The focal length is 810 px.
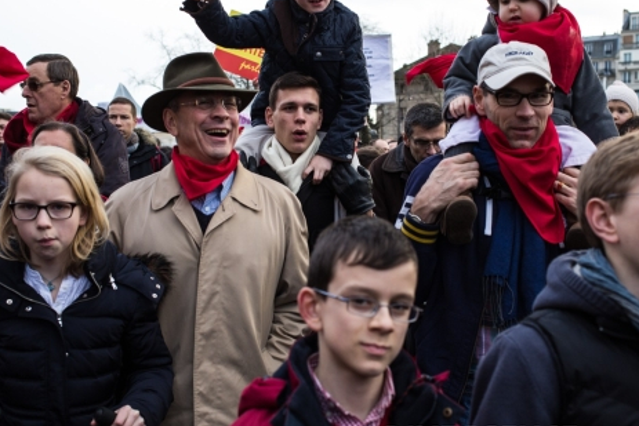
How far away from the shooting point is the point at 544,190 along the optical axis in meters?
3.28

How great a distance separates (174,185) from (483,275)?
1.48 meters

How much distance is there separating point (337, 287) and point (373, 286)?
111mm

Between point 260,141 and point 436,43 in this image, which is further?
point 436,43

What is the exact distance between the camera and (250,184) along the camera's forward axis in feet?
12.6

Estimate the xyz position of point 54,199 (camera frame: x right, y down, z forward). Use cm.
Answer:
(-108, -6, 333)

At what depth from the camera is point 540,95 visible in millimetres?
3300

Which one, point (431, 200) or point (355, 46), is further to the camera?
point (355, 46)

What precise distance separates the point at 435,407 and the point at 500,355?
1.00 ft

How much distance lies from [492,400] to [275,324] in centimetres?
164

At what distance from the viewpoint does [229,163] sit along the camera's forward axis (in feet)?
12.7

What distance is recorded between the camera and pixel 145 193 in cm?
384

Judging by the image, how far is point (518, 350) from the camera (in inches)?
86.9

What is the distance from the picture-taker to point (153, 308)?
344 cm

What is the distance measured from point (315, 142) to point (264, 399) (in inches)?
105

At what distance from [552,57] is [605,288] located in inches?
69.6

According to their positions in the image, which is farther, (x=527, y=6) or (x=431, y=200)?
(x=527, y=6)

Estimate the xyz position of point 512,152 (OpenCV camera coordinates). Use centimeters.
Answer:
(79, -25, 330)

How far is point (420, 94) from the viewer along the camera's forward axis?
4538cm

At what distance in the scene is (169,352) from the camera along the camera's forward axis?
11.6 ft

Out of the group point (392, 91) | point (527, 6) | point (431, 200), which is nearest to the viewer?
point (431, 200)

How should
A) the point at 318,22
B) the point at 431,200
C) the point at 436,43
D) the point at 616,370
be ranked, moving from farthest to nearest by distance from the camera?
the point at 436,43
the point at 318,22
the point at 431,200
the point at 616,370

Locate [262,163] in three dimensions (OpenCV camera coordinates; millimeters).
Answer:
(-346, -304, 4971)
